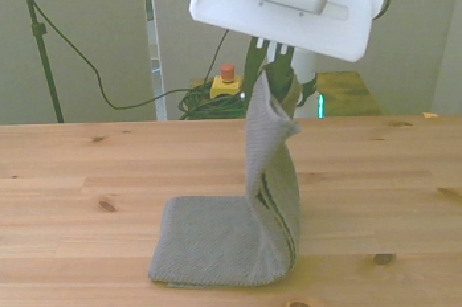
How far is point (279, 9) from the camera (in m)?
0.56
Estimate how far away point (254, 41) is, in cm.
57.9
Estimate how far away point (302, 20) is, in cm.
55.7
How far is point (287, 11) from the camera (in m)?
0.56
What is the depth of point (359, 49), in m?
0.56
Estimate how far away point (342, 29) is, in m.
0.55
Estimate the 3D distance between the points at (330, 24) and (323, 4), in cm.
2.2
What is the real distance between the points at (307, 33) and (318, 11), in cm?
2.6
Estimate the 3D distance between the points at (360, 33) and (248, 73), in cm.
13.0
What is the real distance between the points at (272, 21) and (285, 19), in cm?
1.5
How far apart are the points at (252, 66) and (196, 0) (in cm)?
9.6
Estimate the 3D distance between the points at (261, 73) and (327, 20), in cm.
9.2
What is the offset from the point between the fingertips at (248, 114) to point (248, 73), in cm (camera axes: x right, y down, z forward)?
-0.2, -4.5, -2.6
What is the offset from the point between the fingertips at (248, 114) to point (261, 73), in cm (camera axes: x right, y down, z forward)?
1.3, -4.5, -2.8
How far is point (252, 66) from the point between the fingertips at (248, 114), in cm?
6.0
